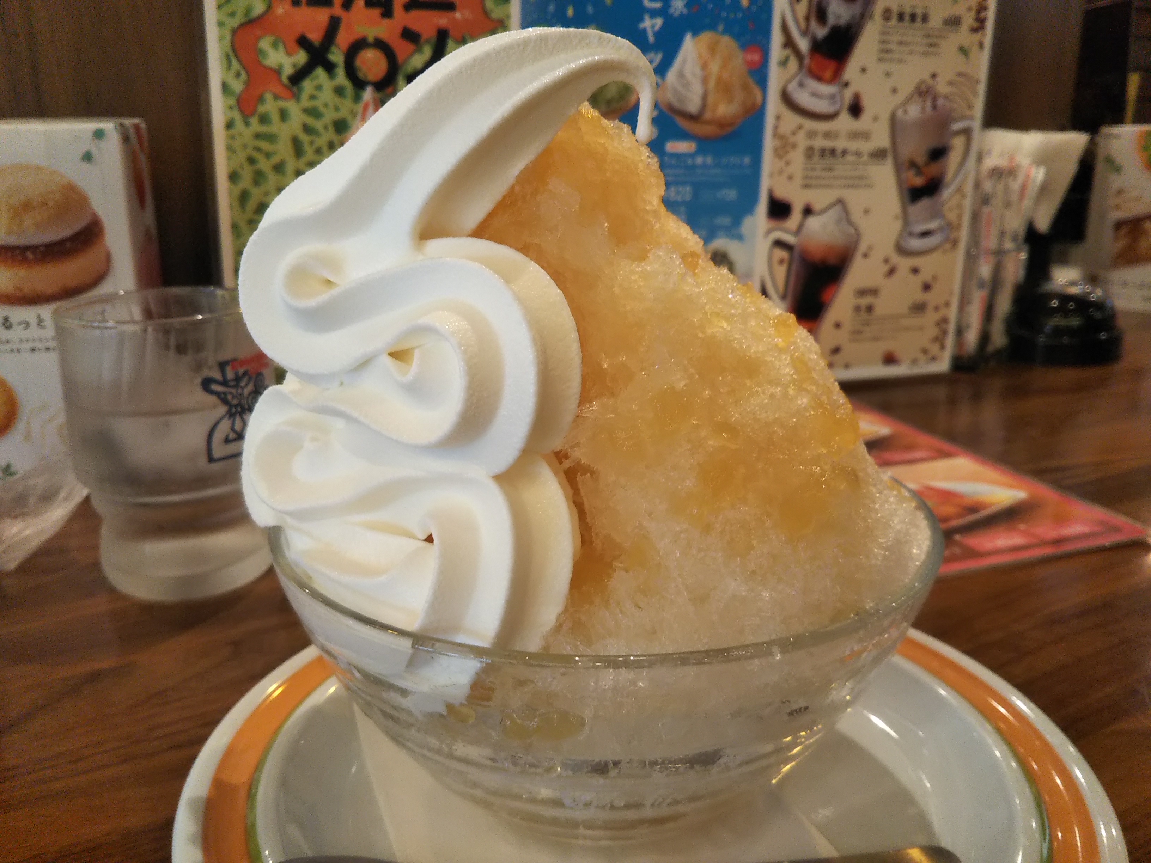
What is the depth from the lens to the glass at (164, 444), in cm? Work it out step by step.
Edges: (168, 287), (166, 602)
Real size across the line of sight ≈ 11.2 cm
Size in pixels = sqrt((168 - 166)^2 + (602 - 287)^2) = 315 px
Focal length ≈ 1000 px
Depth = focal length * real size / size in pixels = 1000 * 11.2 / 315 = 35.6 cm
